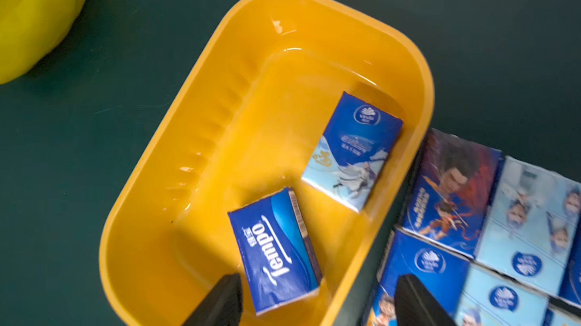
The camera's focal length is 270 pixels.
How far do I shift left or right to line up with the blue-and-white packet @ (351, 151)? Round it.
right by 0.03 m
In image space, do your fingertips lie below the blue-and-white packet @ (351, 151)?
yes
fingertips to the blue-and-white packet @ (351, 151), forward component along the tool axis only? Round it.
0.12 m
